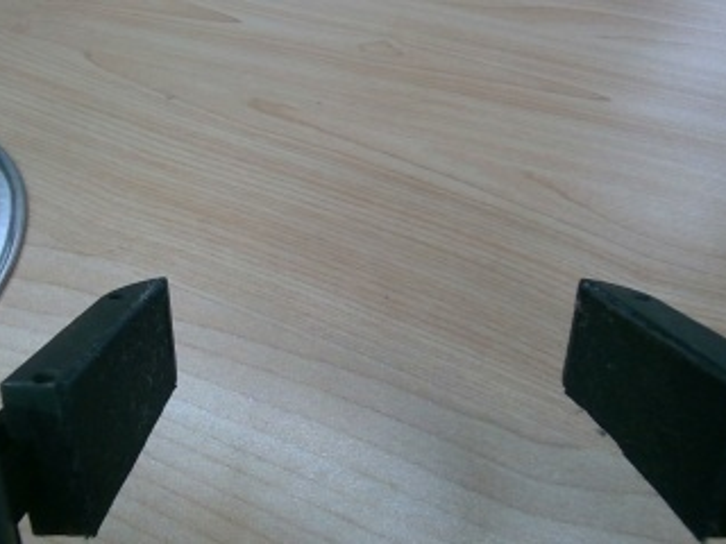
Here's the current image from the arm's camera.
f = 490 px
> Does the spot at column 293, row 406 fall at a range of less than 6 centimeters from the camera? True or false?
False.
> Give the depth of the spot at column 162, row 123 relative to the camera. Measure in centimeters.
20.1
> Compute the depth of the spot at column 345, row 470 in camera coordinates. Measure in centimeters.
13.2
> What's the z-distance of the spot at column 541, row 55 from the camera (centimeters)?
23.5
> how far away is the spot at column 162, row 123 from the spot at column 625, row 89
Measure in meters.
0.200
